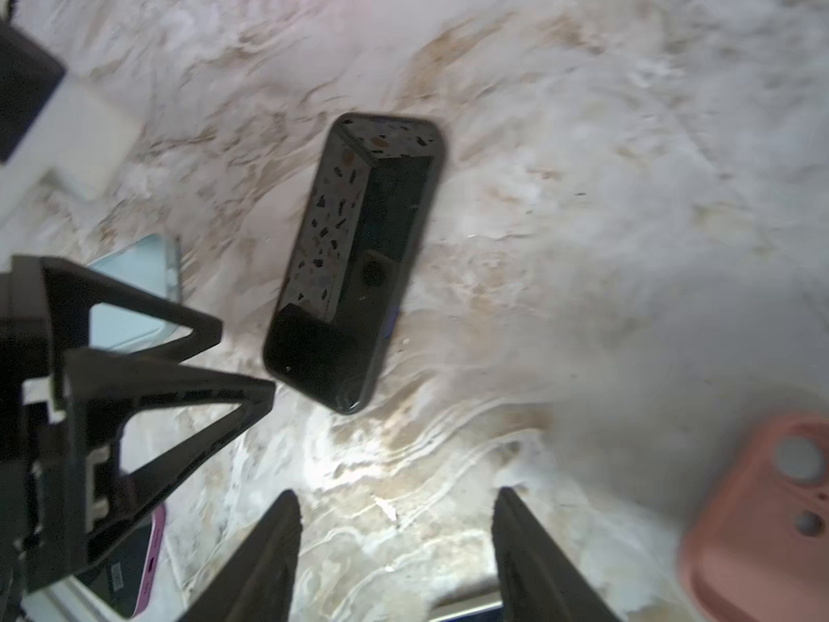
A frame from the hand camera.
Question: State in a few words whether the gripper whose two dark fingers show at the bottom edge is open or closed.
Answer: Open

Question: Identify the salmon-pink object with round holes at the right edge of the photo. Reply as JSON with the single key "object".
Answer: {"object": "phone case"}

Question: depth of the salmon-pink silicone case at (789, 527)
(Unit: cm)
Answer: 11.3 cm

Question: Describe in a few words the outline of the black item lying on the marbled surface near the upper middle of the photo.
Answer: Long rectangle with rounded corners

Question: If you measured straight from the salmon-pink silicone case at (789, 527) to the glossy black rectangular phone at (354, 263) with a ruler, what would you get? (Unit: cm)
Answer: 19.1 cm

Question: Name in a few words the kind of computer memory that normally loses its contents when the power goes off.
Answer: RAM (volatile memory)

